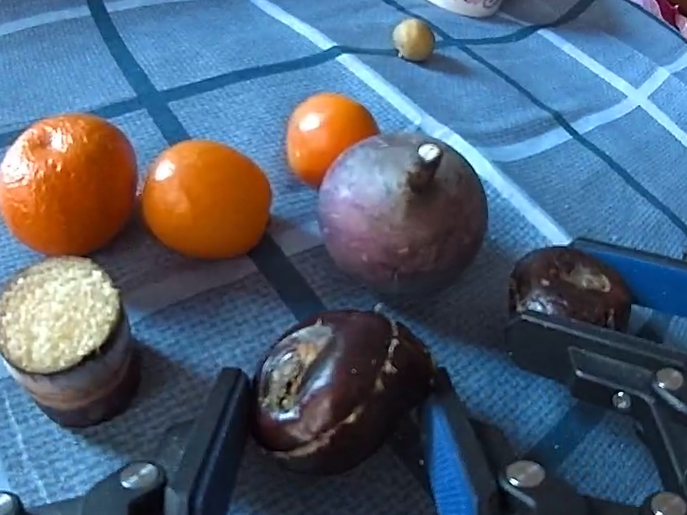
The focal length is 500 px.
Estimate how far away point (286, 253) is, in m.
0.161
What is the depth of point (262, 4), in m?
0.290
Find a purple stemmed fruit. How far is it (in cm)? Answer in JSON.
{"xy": [403, 220], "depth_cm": 12.9}
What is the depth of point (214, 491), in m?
0.081
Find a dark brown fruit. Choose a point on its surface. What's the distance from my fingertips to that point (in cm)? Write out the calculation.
Where the fingertips would meet: pixel (330, 384), depth ≈ 13.1 cm
Dark brown fruit: pixel (337, 390), depth ≈ 9.7 cm
Forward = object depth - fingertip depth = 9.7 - 13.1 = -3.4 cm
Right of the fingertips ≈ 0.1 cm
Down from the fingertips ≈ -0.8 cm
Total distance = √(forward² + right² + down²) = √((-3.4)² + 0.1² + (-0.8)²) = 3.5 cm
